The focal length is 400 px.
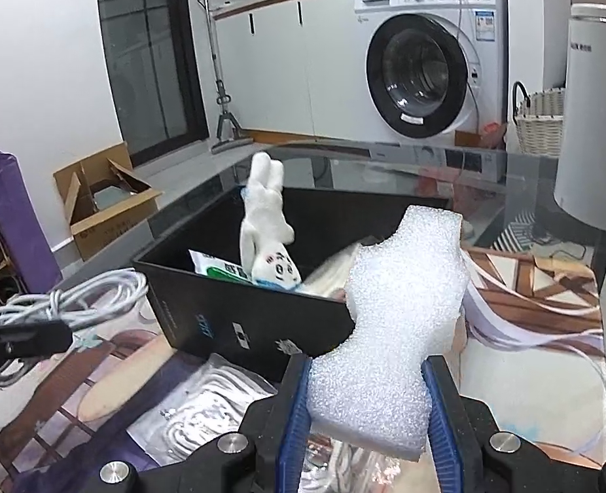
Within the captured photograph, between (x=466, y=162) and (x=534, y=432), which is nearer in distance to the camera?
(x=534, y=432)

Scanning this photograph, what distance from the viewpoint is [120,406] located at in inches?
9.29

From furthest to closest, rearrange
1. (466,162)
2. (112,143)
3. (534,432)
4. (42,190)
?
(112,143)
(42,190)
(466,162)
(534,432)

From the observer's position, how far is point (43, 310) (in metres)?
0.204

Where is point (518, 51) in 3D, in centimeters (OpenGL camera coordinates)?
(69.4, 67.7, -109.7)

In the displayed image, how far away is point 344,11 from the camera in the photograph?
1557 mm

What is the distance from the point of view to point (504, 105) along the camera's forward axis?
123.4 centimetres

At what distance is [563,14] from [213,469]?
5.841 feet

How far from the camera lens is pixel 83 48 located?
4.176 feet

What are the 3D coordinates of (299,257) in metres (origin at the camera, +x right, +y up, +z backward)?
(-0.003, -0.009, -0.320)

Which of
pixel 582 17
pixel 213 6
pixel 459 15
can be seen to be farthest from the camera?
pixel 213 6

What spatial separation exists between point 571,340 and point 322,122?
1.912 m

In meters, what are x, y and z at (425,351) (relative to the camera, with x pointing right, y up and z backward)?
(0.036, -0.032, -0.114)

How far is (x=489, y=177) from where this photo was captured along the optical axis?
0.468m

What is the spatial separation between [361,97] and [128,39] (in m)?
1.433

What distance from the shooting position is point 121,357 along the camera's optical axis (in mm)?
279

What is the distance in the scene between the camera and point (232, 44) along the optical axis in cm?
220.8

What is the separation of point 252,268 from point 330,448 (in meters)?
0.136

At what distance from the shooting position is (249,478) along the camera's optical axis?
7.3 cm

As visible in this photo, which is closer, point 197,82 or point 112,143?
point 112,143

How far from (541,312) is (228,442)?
244 mm

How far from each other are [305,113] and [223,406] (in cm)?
201.6

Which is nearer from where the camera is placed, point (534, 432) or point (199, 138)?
point (534, 432)
